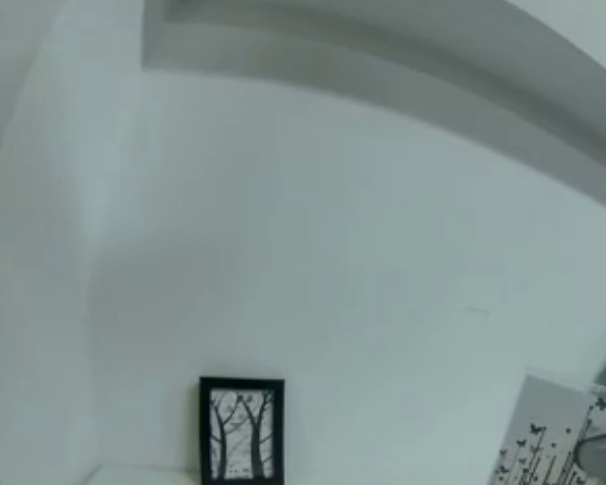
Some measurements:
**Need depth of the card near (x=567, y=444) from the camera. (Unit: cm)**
11.9 centimetres

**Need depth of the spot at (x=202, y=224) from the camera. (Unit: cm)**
46.0 centimetres

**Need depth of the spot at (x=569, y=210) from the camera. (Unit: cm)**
48.4 centimetres

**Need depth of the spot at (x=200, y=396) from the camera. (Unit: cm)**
39.8 centimetres

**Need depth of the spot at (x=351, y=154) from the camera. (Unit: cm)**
48.2 centimetres

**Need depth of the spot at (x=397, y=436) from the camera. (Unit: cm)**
40.8 centimetres

